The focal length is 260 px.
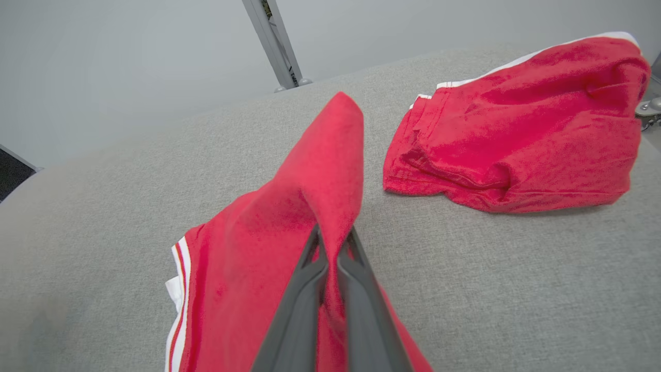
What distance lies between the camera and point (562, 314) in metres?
0.15

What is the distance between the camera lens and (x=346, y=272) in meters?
0.07

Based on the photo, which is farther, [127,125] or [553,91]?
[127,125]

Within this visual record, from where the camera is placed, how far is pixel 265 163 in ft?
0.98

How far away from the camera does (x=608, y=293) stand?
149 mm

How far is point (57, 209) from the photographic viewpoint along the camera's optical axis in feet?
1.25

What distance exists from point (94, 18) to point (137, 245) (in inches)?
23.55

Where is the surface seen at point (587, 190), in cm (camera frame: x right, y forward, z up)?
(18.1, 17.1, -0.4)

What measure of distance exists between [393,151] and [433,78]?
15.6 centimetres

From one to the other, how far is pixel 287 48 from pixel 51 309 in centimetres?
63.1

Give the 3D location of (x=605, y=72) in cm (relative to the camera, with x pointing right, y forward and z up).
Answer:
(19.4, 16.7, 7.9)

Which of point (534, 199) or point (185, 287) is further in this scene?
point (185, 287)

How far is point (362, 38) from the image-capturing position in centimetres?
61.1

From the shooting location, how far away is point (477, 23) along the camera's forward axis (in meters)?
0.58

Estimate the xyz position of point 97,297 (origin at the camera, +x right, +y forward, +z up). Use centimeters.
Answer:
(-23.7, 25.0, -11.5)

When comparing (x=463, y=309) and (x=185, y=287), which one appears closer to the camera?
(x=463, y=309)

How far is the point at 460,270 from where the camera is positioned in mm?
181

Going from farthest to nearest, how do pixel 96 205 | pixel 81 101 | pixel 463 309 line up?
pixel 81 101 > pixel 96 205 > pixel 463 309

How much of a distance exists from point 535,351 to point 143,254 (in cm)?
34.1

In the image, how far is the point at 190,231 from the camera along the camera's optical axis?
25.0 centimetres

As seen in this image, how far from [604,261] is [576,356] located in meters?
0.07

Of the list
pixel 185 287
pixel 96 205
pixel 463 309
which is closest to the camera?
pixel 463 309

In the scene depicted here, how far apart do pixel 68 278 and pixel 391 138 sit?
1.303 feet
